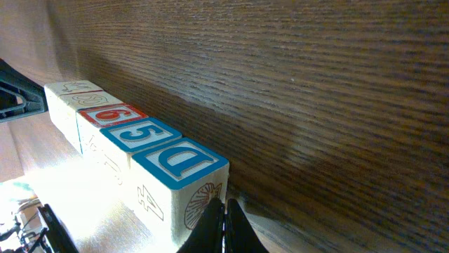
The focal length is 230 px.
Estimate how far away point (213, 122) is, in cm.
9.8
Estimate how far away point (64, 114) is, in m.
0.144
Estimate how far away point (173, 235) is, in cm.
8.3
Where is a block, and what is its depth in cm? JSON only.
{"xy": [179, 171], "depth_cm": 8.5}
